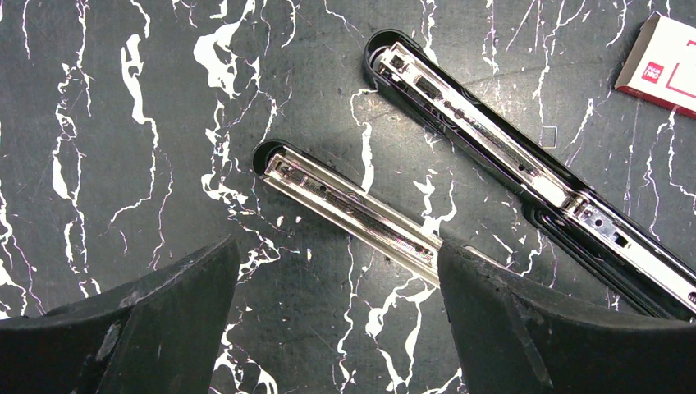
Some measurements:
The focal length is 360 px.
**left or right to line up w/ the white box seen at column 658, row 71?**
right

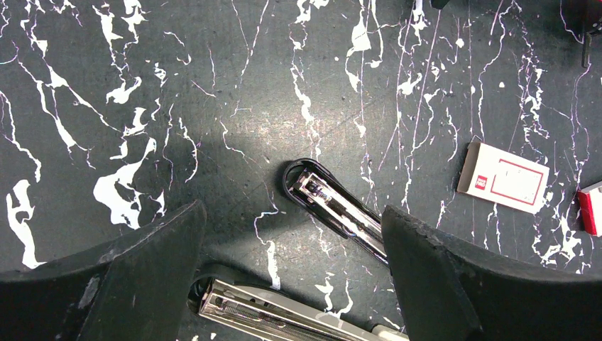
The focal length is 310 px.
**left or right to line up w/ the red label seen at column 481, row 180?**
right

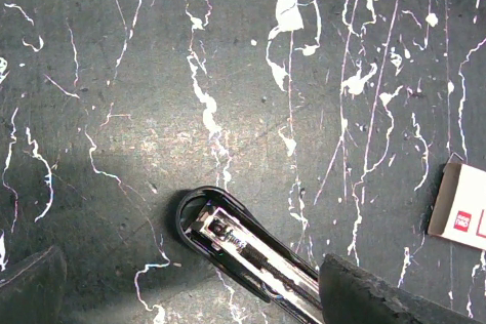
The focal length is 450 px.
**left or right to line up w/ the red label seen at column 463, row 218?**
right

